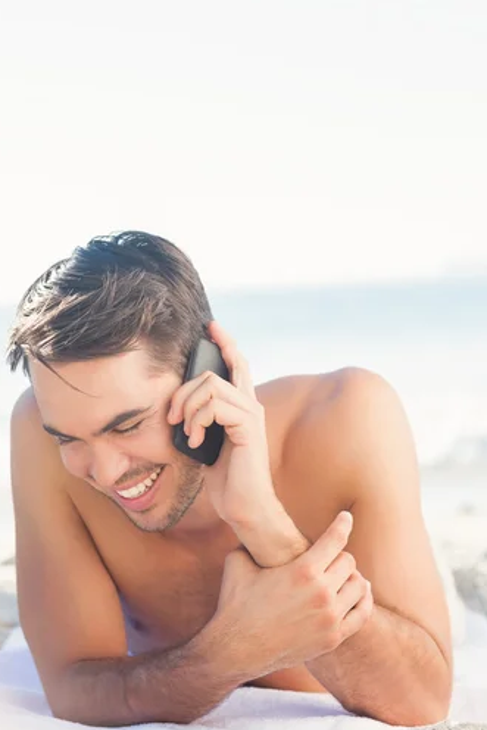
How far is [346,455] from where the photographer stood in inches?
111

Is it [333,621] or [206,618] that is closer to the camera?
[333,621]

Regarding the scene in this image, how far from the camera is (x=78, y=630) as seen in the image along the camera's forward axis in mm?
2851

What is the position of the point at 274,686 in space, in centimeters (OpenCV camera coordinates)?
(8, 86, 311)

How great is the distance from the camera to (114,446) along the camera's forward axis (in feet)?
8.26

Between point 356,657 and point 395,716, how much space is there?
21cm

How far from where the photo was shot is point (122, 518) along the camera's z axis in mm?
2969

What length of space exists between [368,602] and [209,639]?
13.8 inches

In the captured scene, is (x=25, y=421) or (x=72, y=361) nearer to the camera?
(x=72, y=361)

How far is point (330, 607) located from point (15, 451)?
1073 mm

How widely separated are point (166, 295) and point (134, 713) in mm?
960

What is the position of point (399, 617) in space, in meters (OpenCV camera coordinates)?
(0.35, 0.57, 2.65)

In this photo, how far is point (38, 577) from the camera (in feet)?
9.66

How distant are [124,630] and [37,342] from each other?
2.73 feet

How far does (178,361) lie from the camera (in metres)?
2.63

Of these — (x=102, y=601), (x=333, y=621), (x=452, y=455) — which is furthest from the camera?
(x=452, y=455)

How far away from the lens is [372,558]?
8.90ft

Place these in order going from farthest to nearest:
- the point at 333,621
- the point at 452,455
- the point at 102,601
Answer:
1. the point at 452,455
2. the point at 102,601
3. the point at 333,621

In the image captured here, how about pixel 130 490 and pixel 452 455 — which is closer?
pixel 130 490

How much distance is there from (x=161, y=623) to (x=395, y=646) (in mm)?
776

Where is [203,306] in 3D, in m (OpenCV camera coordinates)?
(-0.10, -0.14, 2.79)

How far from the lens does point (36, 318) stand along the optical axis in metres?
2.56

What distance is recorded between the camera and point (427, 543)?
2.81 meters
